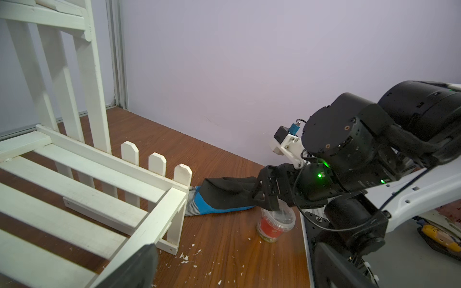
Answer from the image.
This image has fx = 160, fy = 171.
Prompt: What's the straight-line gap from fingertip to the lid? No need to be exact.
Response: about 10 inches

